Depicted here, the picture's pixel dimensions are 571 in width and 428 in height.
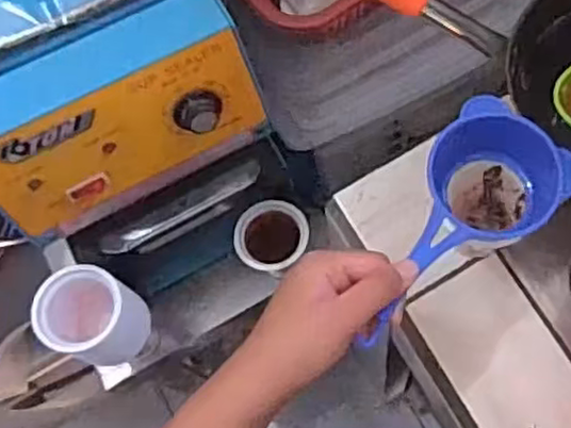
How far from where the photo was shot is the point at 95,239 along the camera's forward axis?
67.4cm

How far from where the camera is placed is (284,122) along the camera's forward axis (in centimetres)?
66.3

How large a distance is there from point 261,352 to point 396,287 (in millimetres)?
88

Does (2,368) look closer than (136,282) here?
No

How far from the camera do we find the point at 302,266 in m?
0.46

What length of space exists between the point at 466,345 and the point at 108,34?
0.35 m

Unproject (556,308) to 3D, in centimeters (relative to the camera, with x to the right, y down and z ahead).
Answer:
(21.4, 7.5, 55.1)

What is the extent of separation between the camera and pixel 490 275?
559 millimetres

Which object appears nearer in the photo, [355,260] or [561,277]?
[355,260]

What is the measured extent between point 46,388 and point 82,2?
0.59 meters

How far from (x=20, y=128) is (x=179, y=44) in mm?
117

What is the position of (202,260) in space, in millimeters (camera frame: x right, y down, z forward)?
(-84, 48, 786)

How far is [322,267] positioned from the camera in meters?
0.45

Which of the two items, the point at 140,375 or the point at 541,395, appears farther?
the point at 140,375

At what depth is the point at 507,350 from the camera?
1.767 feet

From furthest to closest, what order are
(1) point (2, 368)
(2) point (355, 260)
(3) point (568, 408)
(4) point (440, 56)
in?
(1) point (2, 368) > (4) point (440, 56) > (3) point (568, 408) > (2) point (355, 260)

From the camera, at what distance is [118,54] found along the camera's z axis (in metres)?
0.52

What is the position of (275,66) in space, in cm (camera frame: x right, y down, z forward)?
(-0.8, -13.2, 64.8)

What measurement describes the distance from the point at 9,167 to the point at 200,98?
0.446 ft

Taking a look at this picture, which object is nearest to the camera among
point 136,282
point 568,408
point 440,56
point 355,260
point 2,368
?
point 355,260

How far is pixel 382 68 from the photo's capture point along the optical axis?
66.0 centimetres

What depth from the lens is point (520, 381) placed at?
53.0 centimetres

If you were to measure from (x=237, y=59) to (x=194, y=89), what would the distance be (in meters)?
0.04
